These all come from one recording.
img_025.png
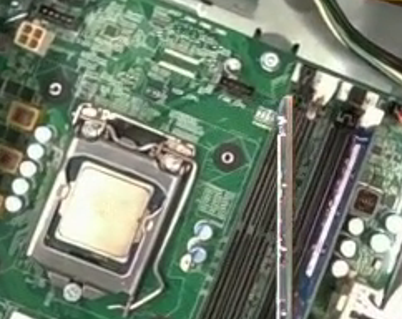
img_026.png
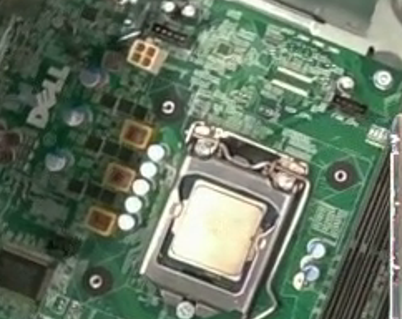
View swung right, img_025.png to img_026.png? no
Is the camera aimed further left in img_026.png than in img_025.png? yes
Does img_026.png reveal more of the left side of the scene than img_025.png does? yes
